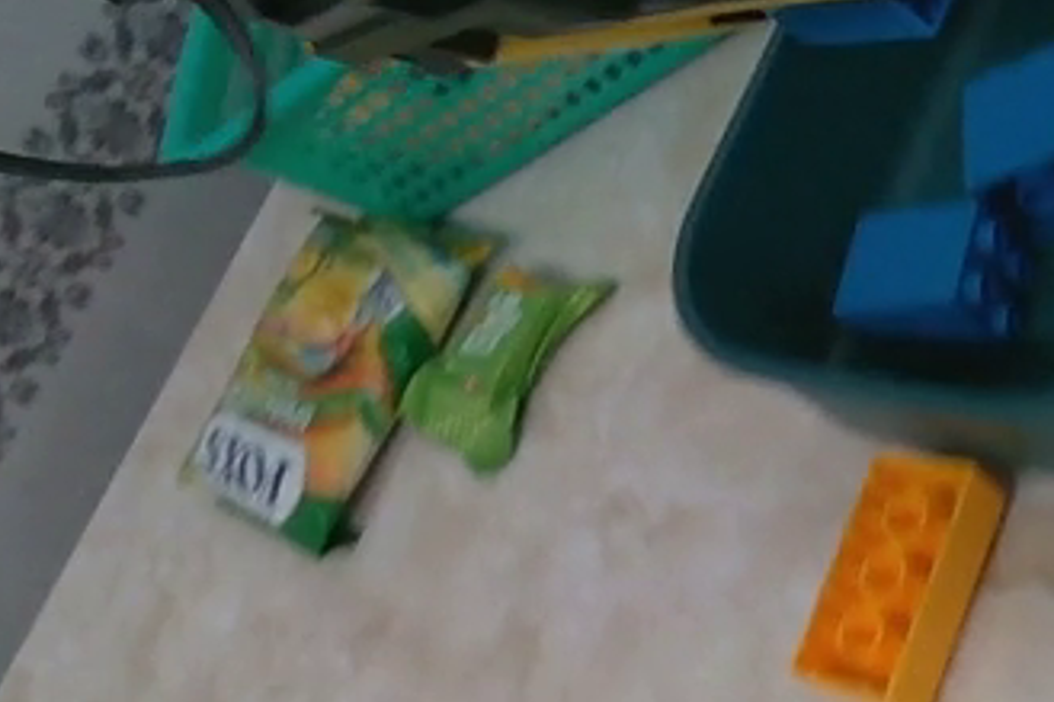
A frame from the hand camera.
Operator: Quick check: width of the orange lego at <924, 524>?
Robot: about 3.6 cm
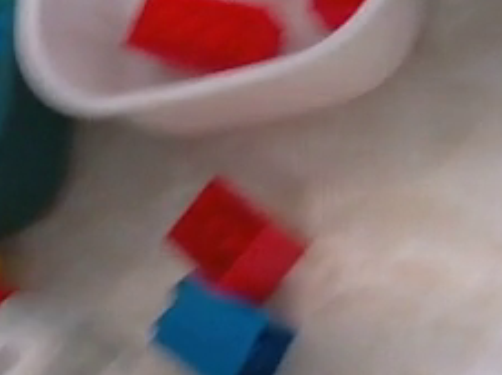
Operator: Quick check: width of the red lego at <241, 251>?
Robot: about 3.3 cm
